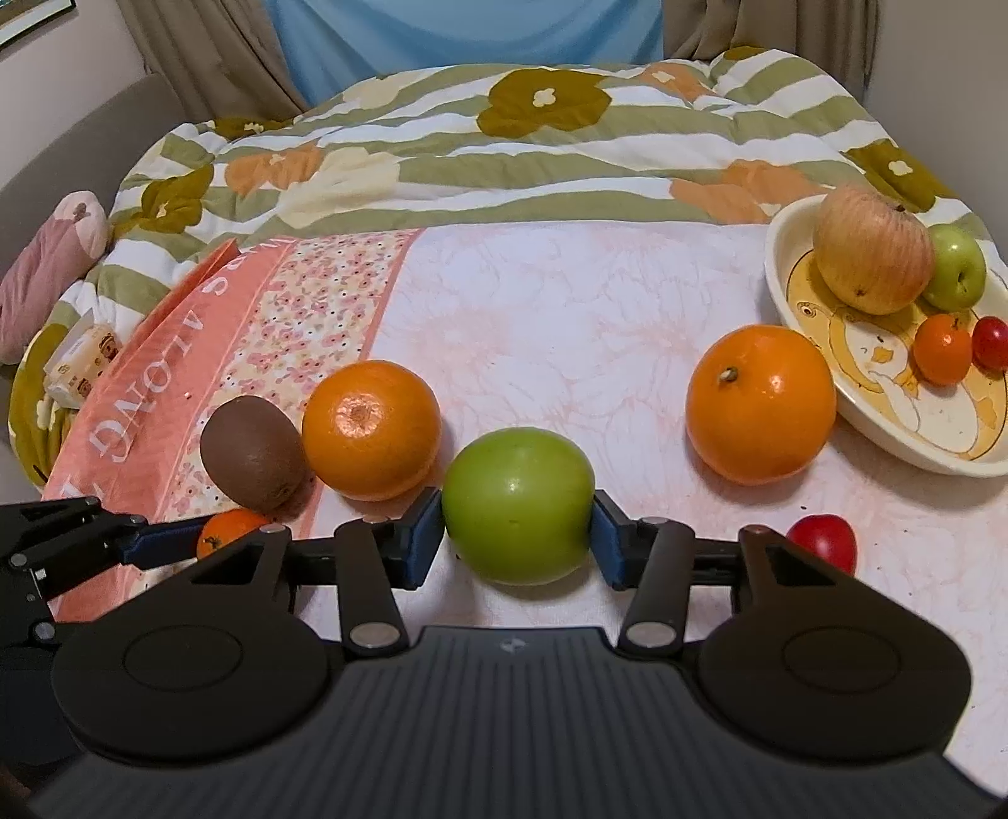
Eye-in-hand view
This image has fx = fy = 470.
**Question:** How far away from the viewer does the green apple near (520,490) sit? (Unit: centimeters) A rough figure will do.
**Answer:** roughly 12 cm

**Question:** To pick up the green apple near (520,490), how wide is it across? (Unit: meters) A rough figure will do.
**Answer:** roughly 0.04 m

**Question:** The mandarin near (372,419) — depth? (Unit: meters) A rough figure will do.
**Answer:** roughly 0.17 m

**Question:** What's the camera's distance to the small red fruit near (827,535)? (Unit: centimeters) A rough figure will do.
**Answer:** roughly 13 cm

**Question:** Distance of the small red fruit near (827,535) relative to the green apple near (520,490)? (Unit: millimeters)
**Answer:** roughly 112 mm

